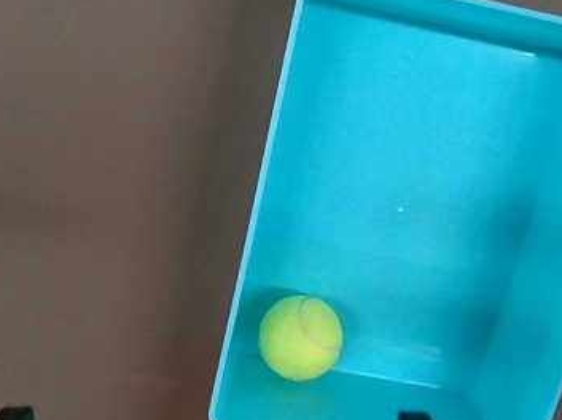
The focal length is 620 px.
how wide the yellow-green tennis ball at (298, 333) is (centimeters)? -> 6.4 cm
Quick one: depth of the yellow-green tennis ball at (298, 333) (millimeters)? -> 465 mm
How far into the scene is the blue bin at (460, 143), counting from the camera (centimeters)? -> 48.7 cm
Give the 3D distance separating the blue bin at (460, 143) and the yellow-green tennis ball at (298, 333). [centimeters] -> 19.6 cm
